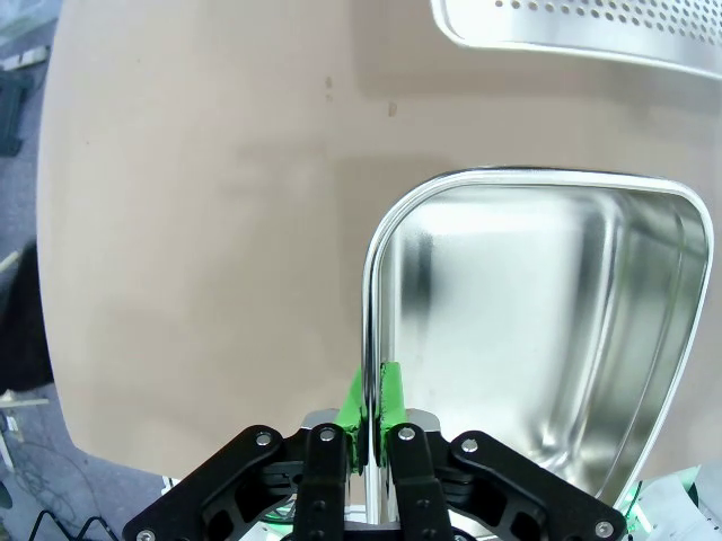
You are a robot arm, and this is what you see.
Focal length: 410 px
- Estimate depth: the surface at (17, 142).
- The camera is 112.1 cm from the surface at (17, 142).
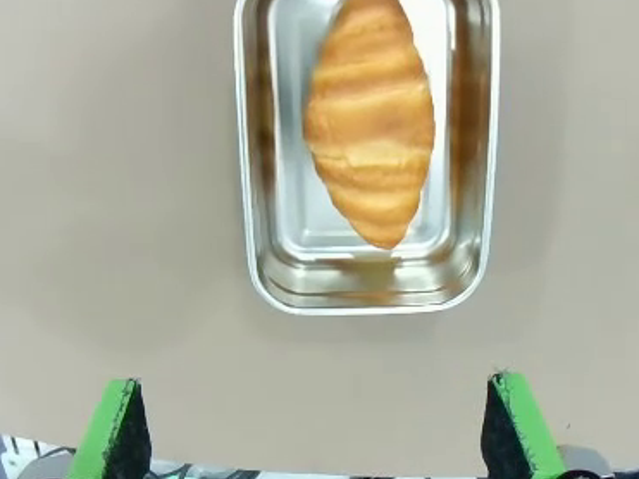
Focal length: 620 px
- Estimate depth: the surface at (291, 28).
- The camera is 32.8 cm from the surface at (291, 28).
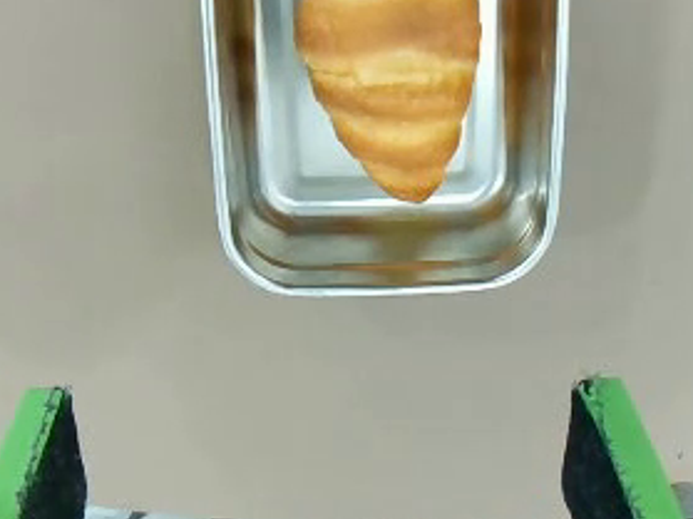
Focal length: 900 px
- Estimate depth: the surface at (182, 26).
- The camera is 35.2 cm from the surface at (182, 26).
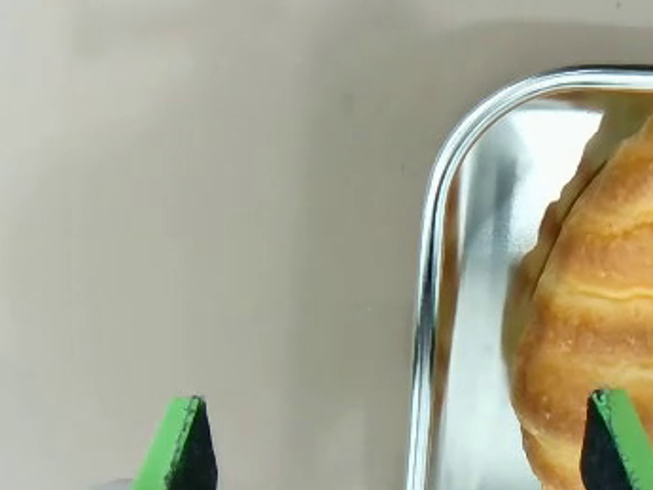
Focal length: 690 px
- Estimate depth: the surface at (36, 367).
- The camera is 21.4 cm from the surface at (36, 367).
